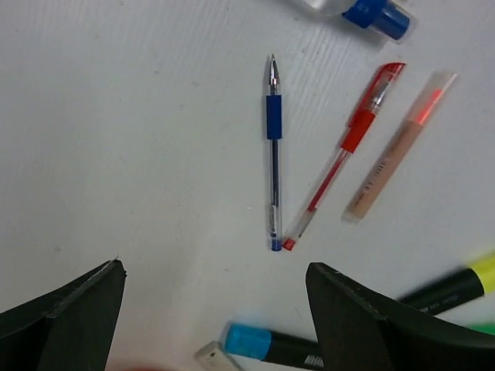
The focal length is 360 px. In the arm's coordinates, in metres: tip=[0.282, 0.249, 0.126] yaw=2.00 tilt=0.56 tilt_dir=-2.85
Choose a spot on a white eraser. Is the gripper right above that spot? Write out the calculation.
White eraser: at (217, 362)
Going straight down, the gripper lands at: (201, 198)
Gap right in the image: about 0.009 m
Gap up in the image: about -0.137 m
Image right, in the arm's axes = (cos(yaw), sin(yaw)) = (cos(2.00), sin(2.00)) = (-0.416, 0.909)
Image up, in the arm's axes = (-sin(yaw), cos(yaw)) = (-0.909, -0.416)
Move = gap right * image right + gap up * image up = 0.009 * (-0.416, 0.909) + (-0.137) * (-0.909, -0.416) = (0.121, 0.065) m
New position = tip + move = (0.282, 0.249) + (0.121, 0.065) = (0.403, 0.314) m
Distance to move = sqrt(0.121^2 + 0.065^2) = 0.137 m
Lined up (within 0.02 m)? 0.137 >= 0.02, so no
